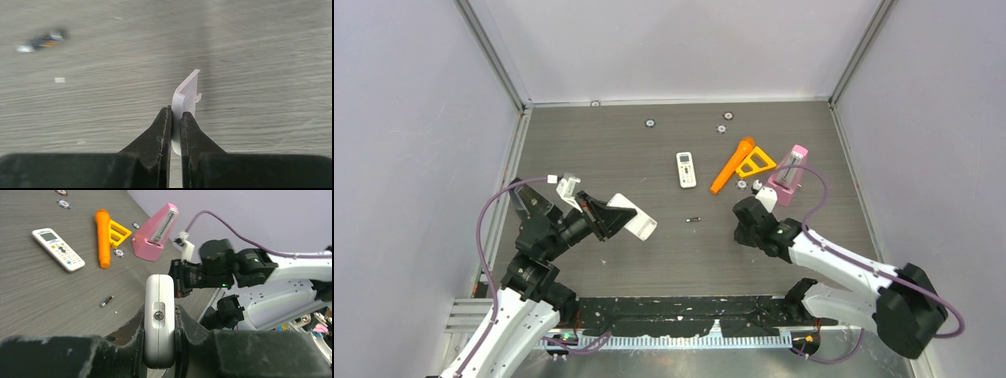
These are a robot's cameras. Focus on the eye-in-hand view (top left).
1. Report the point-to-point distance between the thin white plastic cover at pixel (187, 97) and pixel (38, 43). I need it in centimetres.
15.0
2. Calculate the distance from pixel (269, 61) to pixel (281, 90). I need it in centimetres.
2.3
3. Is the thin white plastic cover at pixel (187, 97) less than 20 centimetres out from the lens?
yes
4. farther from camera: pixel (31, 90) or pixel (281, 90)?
pixel (31, 90)
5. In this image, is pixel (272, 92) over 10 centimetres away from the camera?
yes
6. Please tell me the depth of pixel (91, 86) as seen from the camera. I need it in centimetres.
20.7
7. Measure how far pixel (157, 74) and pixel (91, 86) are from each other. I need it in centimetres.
6.3
